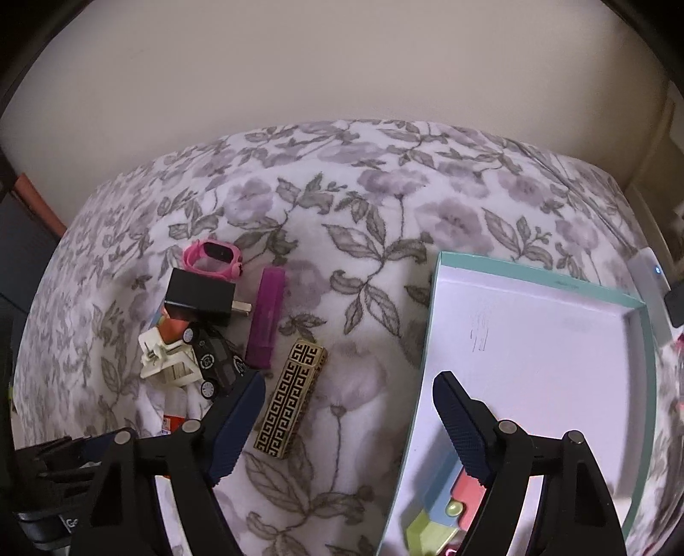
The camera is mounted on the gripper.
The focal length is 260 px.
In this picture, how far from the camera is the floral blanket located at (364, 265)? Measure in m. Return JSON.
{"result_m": 0.205}

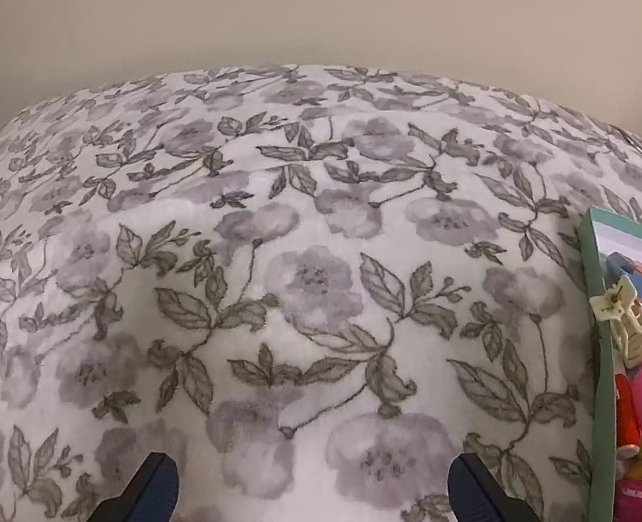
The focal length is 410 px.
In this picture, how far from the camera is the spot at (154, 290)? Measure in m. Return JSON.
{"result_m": 0.289}

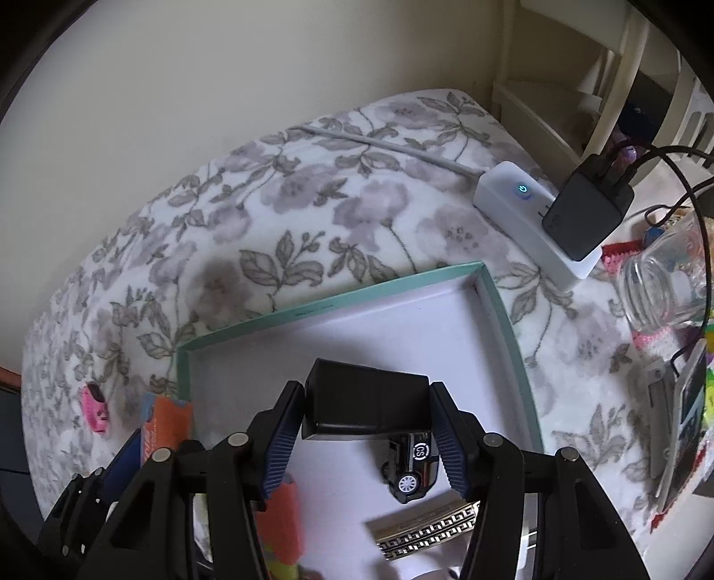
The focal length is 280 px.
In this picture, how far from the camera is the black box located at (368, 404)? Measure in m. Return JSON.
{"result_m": 0.104}

